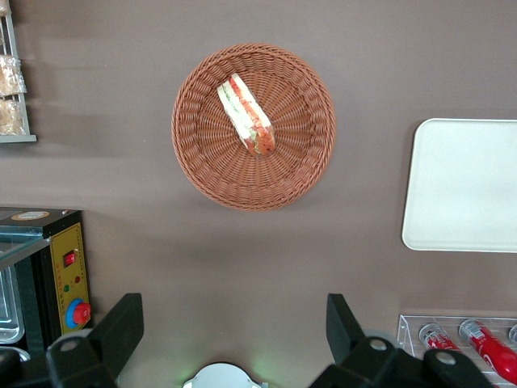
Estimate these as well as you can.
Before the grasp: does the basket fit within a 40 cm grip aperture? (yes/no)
yes
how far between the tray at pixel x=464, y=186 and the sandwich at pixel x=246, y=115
Measured point to point, the tray and the sandwich are 46.1 cm apart.
